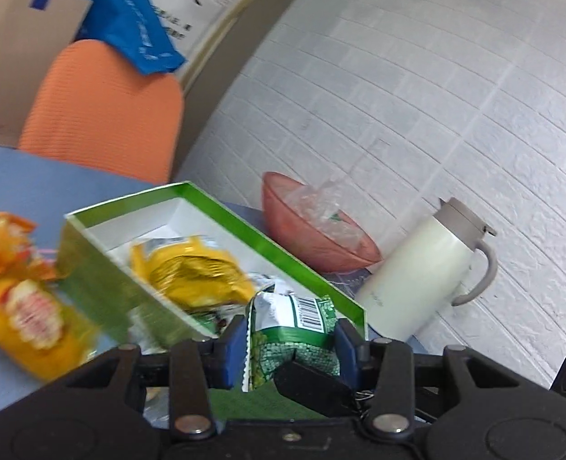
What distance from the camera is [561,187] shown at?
0.46 m

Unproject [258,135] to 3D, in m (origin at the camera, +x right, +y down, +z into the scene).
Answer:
(-0.070, -0.272, 0.947)

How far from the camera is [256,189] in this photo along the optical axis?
922mm

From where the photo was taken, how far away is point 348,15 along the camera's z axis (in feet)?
2.65

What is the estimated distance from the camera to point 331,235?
21.48 inches

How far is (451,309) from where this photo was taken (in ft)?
1.85

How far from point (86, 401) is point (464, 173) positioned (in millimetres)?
672

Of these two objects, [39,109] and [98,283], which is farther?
[39,109]

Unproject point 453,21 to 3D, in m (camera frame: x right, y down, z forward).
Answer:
(0.399, -0.506, 0.613)

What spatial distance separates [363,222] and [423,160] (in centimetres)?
18.6

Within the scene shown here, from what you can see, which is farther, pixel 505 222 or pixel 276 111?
pixel 276 111

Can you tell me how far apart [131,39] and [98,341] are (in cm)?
60.2

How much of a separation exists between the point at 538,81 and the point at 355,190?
19.08 inches

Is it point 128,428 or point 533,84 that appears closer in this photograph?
point 128,428

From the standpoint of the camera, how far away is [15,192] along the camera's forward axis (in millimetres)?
276

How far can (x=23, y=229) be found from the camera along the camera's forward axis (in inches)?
9.10

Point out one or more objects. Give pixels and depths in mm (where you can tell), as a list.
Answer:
- small green snack packet (290,335): 138 mm
- white jug (424,271): 491 mm
- green box (211,213): 403 mm
- yellow packet (30,321): 140 mm
- gold packet (193,274): 251 mm
- pink bowl (315,226)

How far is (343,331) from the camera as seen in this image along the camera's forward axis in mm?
129
